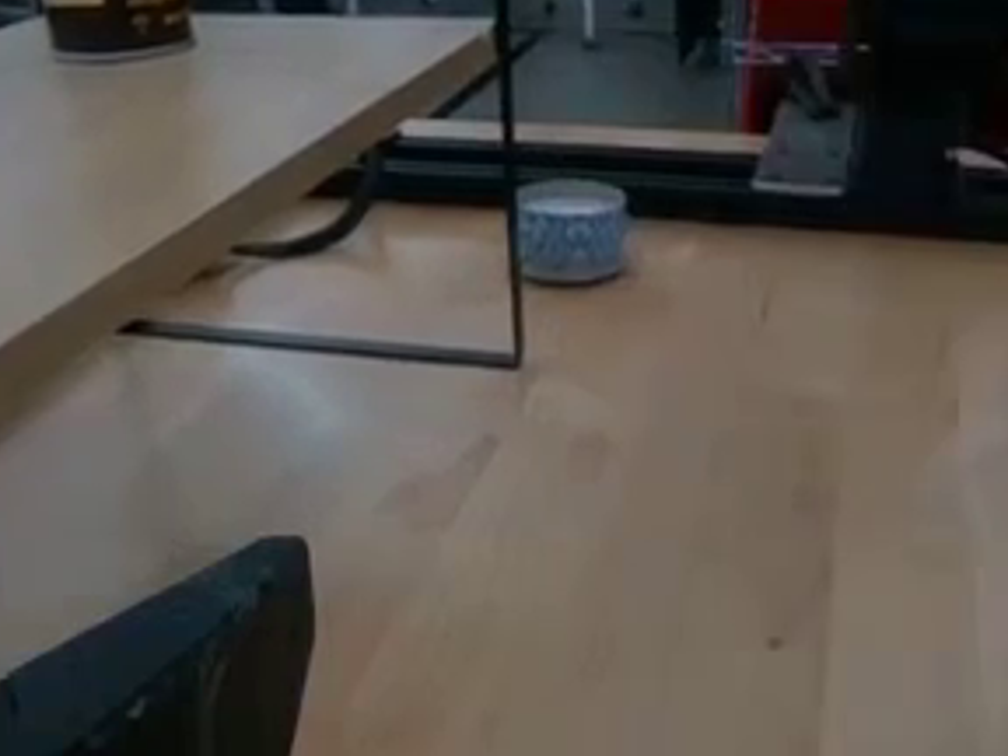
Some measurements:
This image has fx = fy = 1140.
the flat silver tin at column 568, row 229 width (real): 6 centimetres.
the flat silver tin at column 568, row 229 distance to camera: 58 centimetres.
